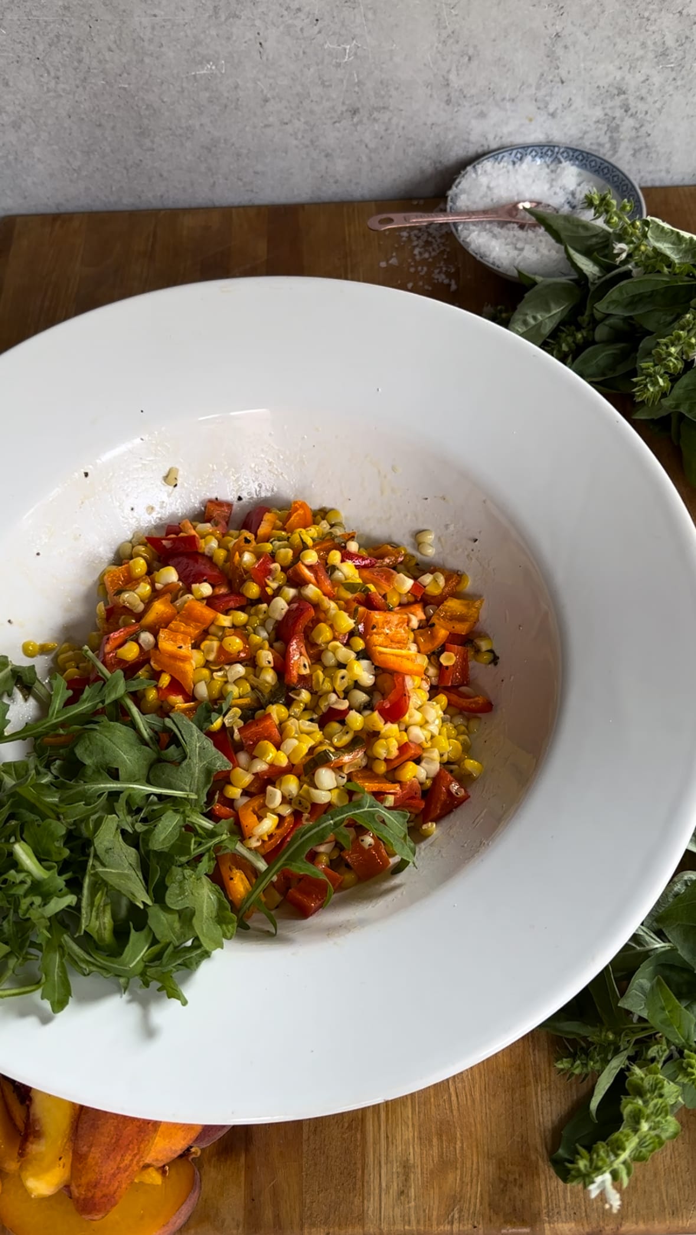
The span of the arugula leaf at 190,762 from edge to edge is one inch.
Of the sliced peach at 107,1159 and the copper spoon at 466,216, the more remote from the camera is the copper spoon.
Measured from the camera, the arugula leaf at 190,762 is nineteen inches away.
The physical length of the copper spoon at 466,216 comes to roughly four inches.
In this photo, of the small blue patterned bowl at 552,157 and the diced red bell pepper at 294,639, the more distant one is the small blue patterned bowl.
